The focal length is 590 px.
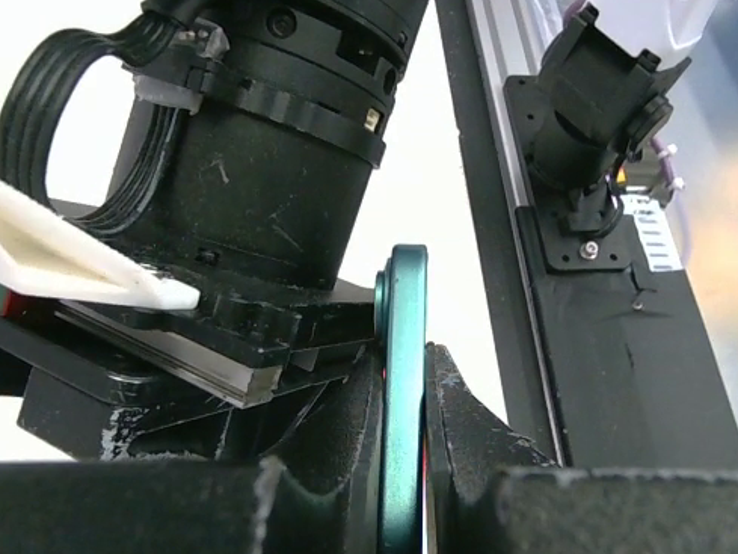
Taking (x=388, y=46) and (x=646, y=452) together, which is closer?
(x=388, y=46)

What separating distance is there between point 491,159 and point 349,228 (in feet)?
1.238

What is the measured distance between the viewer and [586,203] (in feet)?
1.519

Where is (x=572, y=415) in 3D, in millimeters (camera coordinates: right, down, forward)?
(139, 95, 393)

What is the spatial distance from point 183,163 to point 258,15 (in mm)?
33

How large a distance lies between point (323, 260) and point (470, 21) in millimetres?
514

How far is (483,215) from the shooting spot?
469 millimetres

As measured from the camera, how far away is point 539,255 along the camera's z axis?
448 millimetres

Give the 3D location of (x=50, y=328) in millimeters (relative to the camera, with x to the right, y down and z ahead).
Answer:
(-55, 9, 107)

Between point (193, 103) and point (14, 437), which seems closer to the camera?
point (193, 103)

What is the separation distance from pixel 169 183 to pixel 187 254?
16 mm

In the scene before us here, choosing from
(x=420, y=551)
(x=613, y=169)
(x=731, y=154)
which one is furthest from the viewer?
(x=731, y=154)

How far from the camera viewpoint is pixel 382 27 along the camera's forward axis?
0.421 feet

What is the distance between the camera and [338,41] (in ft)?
0.409

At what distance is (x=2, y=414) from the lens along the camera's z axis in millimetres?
367

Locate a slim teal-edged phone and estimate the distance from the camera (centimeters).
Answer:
[406,418], 10.6 centimeters

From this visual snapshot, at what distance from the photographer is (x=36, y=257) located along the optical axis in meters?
0.083

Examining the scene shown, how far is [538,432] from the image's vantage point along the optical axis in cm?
39.2
